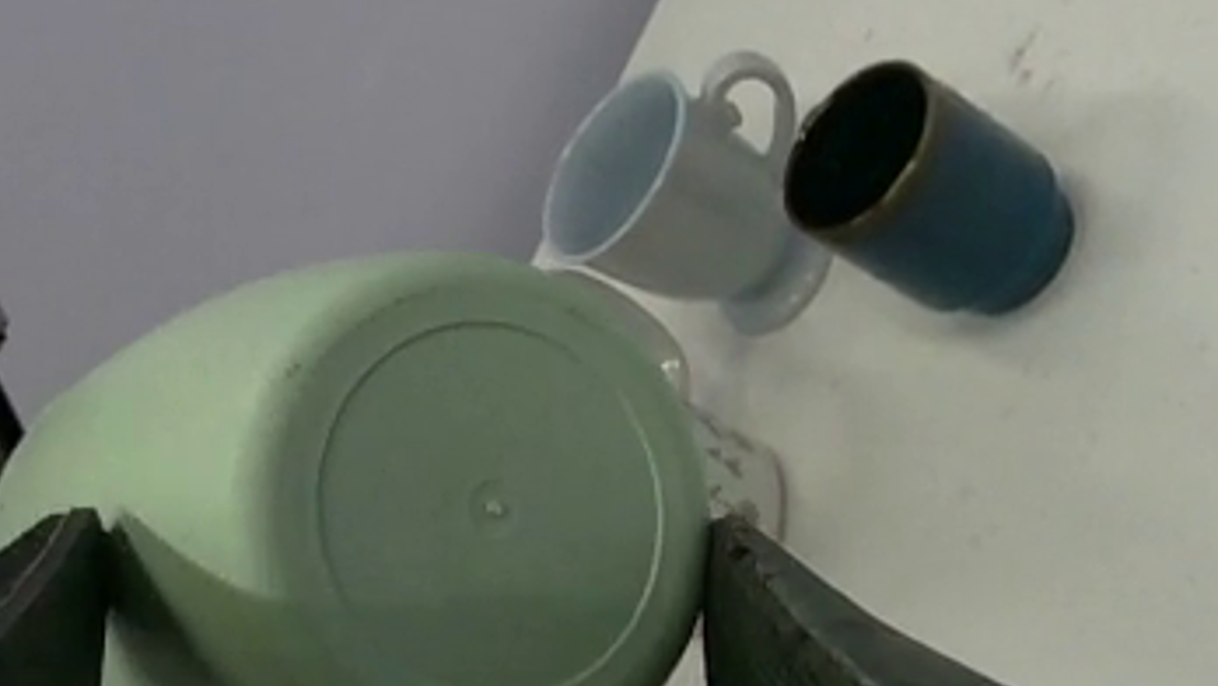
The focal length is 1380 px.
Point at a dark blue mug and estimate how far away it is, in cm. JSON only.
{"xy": [957, 250], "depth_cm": 44.1}
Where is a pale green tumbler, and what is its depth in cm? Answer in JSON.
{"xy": [397, 484], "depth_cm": 13.0}
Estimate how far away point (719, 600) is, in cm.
13.4
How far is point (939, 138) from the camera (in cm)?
42.1
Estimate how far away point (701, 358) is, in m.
0.61
